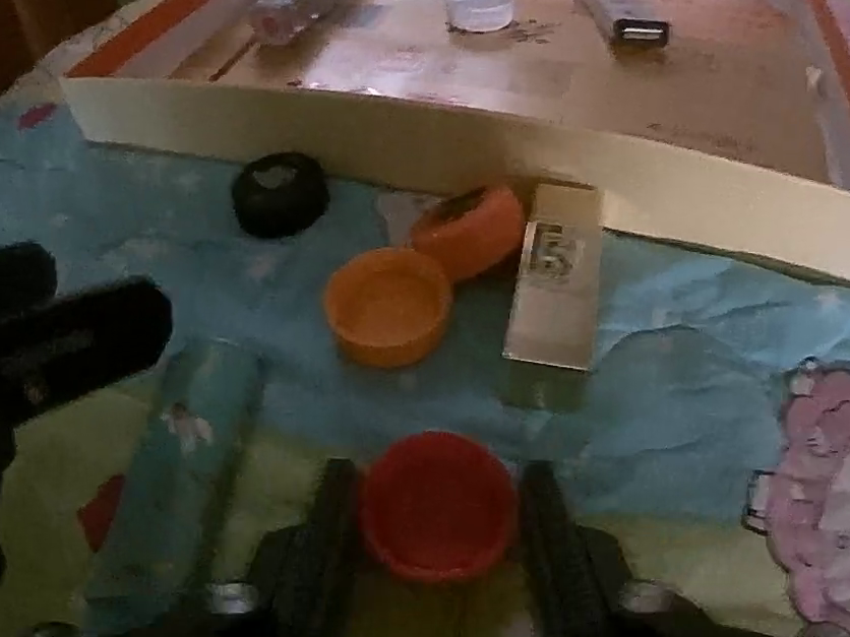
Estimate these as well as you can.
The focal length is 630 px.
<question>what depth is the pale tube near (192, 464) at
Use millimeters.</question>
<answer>It's roughly 125 mm from the lens.</answer>
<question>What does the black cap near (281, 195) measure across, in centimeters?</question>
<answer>It's about 3.0 cm across.</answer>
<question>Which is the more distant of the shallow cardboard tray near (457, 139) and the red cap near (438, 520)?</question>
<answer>I'd go with the shallow cardboard tray.</answer>
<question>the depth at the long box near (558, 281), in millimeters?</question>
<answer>Looks like 143 mm.</answer>
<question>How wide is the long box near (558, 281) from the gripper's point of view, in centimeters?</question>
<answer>roughly 1.9 cm</answer>
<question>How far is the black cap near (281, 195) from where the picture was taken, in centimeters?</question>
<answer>Depth: 17.9 cm.</answer>
